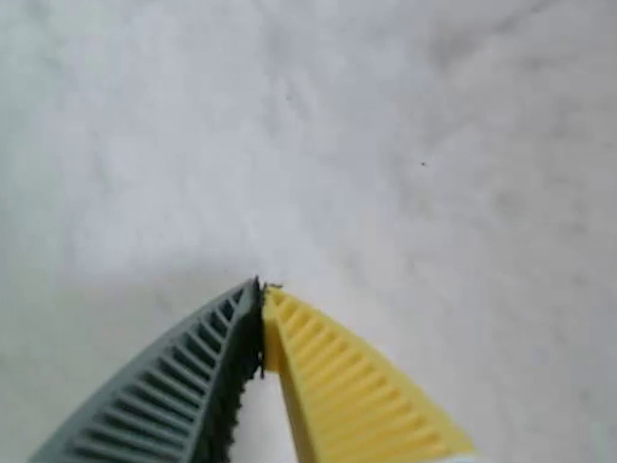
the surface at (30, 72) camera depth: 15 centimeters
distance camera to the surface at (232, 304): 12 centimeters
the surface at (398, 450)-to-surface at (575, 39) depth gap: 6 centimeters
which farther the surface at (238, 335) or the surface at (52, 127): the surface at (52, 127)
spatial distance the surface at (575, 39) to the surface at (52, 127): 14 centimeters
the surface at (121, 166) depth from viewpoint: 14 centimeters
